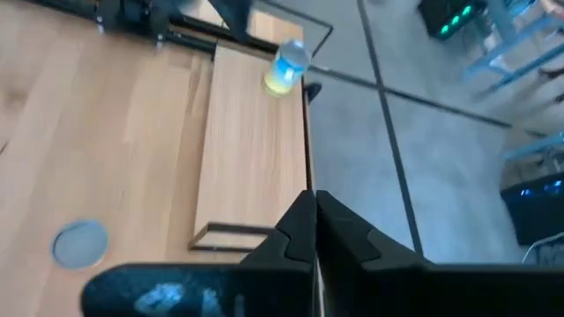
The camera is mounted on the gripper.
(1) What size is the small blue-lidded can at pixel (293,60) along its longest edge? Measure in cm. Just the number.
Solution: 11.7
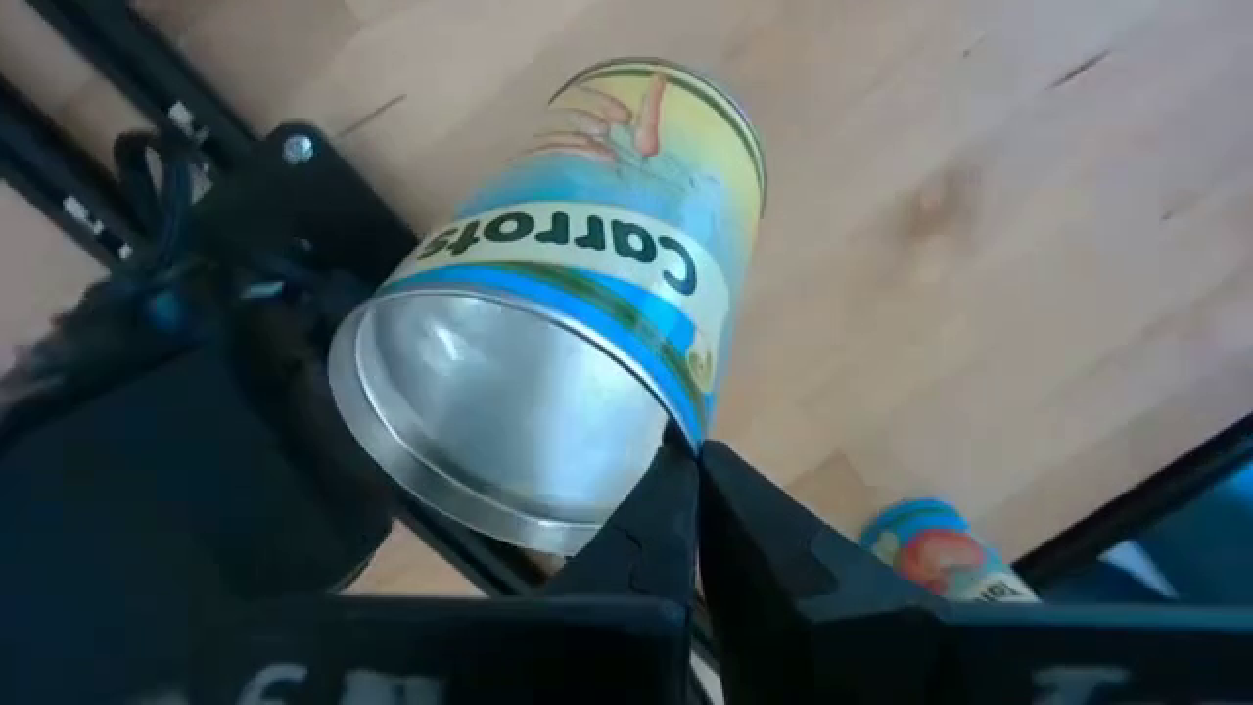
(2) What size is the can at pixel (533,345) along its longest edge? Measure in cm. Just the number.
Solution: 11.5
